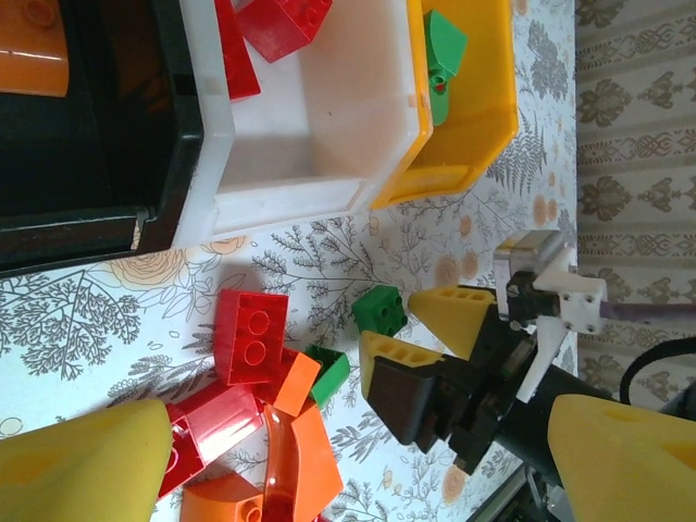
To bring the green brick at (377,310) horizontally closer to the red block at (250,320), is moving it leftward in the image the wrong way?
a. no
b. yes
a
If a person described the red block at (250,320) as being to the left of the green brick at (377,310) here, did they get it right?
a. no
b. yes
b
